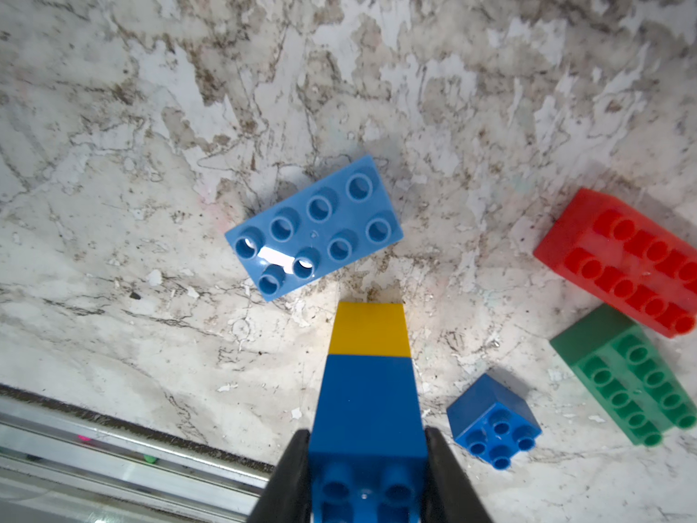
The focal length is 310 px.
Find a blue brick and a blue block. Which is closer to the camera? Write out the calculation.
Blue brick: at (367, 452), depth ≈ 8.0 cm
Blue block: at (336, 222), depth ≈ 11.7 cm
Depths: 8.0 < 11.7
Closer to the camera: blue brick
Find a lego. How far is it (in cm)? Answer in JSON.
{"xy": [605, 247], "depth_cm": 11.9}
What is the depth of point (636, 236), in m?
0.116
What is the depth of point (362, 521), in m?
0.085
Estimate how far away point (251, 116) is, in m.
0.122
